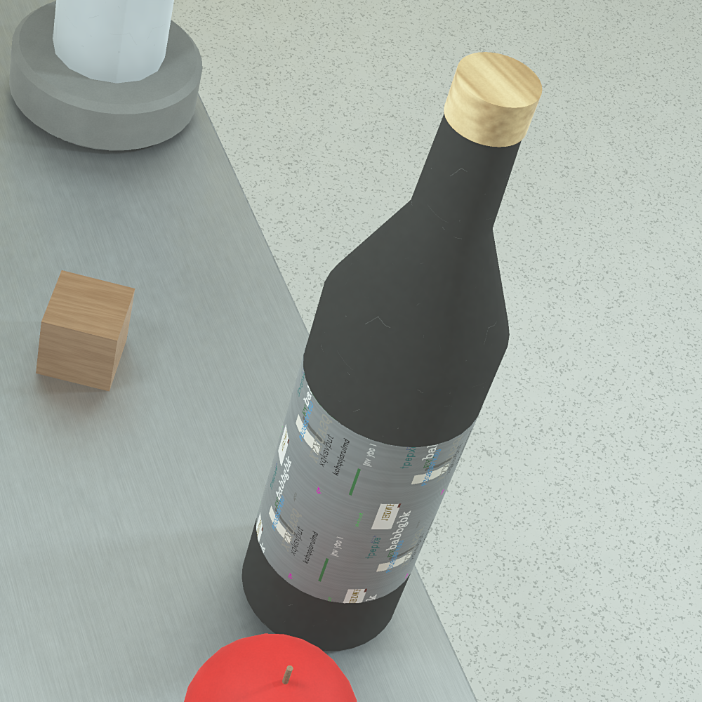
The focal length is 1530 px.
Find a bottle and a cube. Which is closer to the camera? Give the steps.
Bottle: at (392, 380), depth ≈ 57.2 cm
Cube: at (84, 330), depth ≈ 75.5 cm
Comparison: 57.2 < 75.5
Closer: bottle
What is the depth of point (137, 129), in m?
0.898
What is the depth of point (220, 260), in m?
0.865
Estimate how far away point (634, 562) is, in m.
1.640
